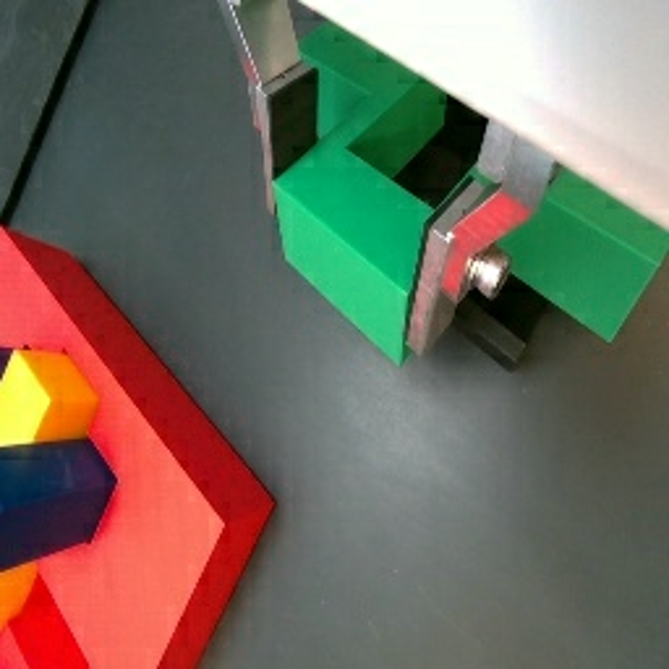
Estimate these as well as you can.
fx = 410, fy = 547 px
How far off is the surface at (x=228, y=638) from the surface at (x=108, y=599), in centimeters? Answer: around 7.2 cm
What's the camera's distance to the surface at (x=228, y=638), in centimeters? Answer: around 24.5 cm
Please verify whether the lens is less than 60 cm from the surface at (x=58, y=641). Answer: yes
